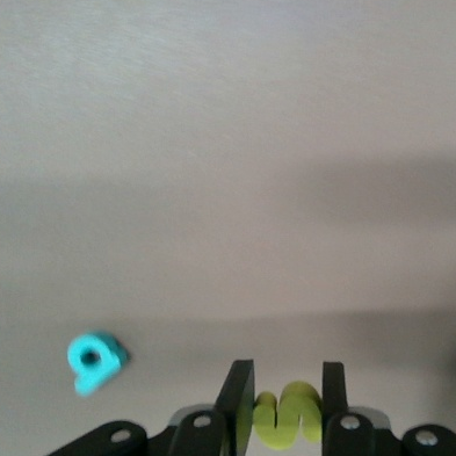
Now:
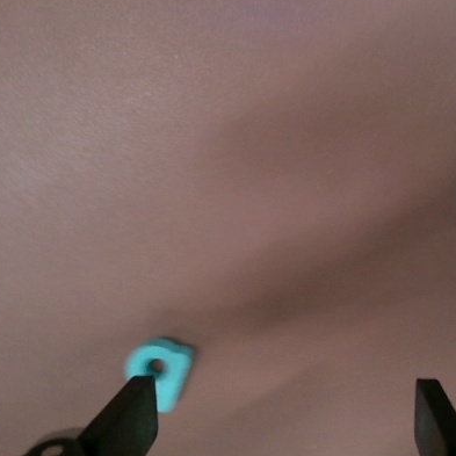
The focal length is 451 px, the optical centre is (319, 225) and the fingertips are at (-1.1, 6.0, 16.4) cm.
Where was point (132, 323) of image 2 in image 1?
[89, 315]
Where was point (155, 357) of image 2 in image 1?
[95, 348]
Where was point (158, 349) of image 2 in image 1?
[100, 343]
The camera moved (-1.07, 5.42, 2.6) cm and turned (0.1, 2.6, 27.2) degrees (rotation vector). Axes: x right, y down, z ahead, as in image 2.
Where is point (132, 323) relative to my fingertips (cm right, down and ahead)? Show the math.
In image 1: (89, 315)
Lens distortion: small
With the camera's turn undone = (89, 315) rotated by (-0.1, -2.6, -27.2) degrees = (132, 420)
Disparity in y = 420 - 323 = 97 px
Pixels from centre = 420 - 225 = 195 px
Depth = (focal length × move down - pixels from centre × move ahead) / disparity = (451 × 5.42 - 195 × 2.6) / 97 = (2444.42 - 507) / 97 = 1937.42 / 97 = 20.0 cm
Right of the camera = (x - centre x) × depth / focal length = (132 - 319) × 20.0 / 451 = -8.3 cm
Down from the camera = (y - centre y) × depth / focal length = (323 - 225) × 20.0 / 451 = 4.3 cm
From the fingertips = (right, down, depth) - fingertips = (-8.3, 4.3, 20.0) - (-1.1, 6.0, 16.4) = (-7.2, -1.7, 3.6) cm
Would closing now pinch that exact spot? no
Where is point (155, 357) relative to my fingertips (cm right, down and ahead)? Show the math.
In image 1: (95, 348)
Lens distortion: small
With the camera's turn undone = (95, 348) rotated by (-0.1, -2.6, -27.2) degrees = (153, 447)
Disparity in y = 447 - 357 = 90 px
Pixels from centre = 447 - 225 = 222 px
Depth = (focal length × move down - pixels from centre × move ahead) / disparity = (451 × 5.42 - 222 × 2.6) / 90 = (2444.42 - 577.2) / 90 = 1867.22 / 90 = 20.7 cm
Right of the camera = (x - centre x) × depth / focal length = (155 - 319) × 20.7 / 451 = -7.5 cm
Down from the camera = (y - centre y) × depth / focal length = (357 - 225) × 20.7 / 451 = 6.1 cm
From the fingertips = (right, down, depth) - fingertips = (-7.5, 6.1, 20.7) - (-1.1, 6.0, 16.4) = (-6.4, 0.1, 4.3) cm
Would closing now pinch that exact spot? no
